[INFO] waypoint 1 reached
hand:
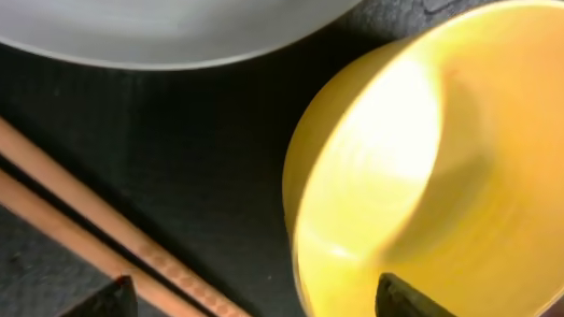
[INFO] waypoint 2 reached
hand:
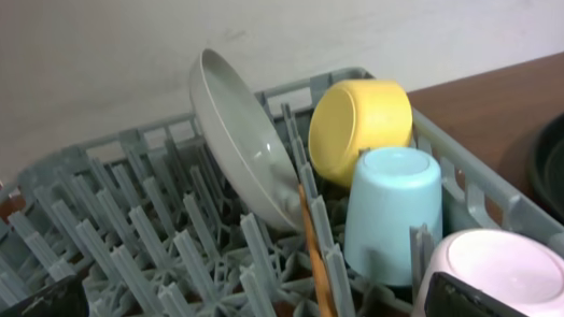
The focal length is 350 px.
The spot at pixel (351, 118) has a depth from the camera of 12.6 inches.
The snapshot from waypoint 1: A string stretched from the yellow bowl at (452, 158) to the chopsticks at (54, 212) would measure 6.2 inches.
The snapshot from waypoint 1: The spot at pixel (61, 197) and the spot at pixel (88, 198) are 0.3 inches apart.
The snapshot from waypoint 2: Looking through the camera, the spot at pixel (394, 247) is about 9.8 inches away.
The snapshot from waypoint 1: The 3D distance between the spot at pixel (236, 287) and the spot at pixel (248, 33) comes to 4.0 inches.
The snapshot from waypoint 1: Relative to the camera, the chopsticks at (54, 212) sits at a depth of 4.4 inches.
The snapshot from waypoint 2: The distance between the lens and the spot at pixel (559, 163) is 14.4 inches.
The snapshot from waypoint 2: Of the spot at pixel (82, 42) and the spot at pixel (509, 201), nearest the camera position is the spot at pixel (509, 201).
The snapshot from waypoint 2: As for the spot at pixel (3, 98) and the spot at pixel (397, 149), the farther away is the spot at pixel (3, 98).
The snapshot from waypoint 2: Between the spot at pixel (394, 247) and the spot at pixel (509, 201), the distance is 3.1 inches.
